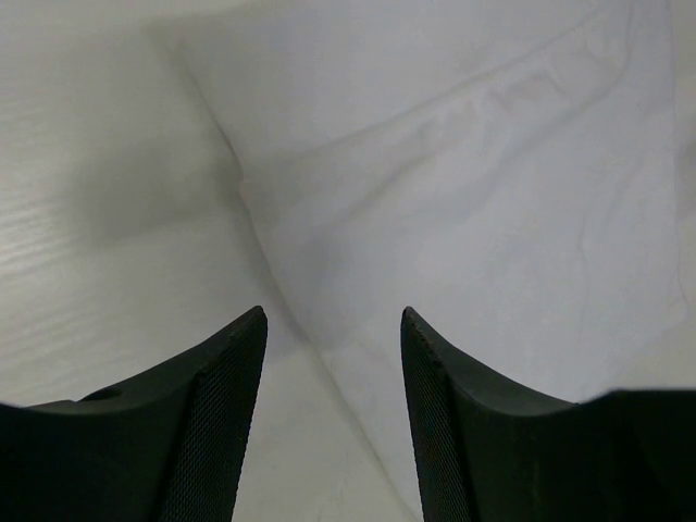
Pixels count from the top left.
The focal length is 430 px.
How far are the fingers' ends from the white fabric @ (x=460, y=162)? (Unit: centimeters) Format: JSON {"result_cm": 14.5}
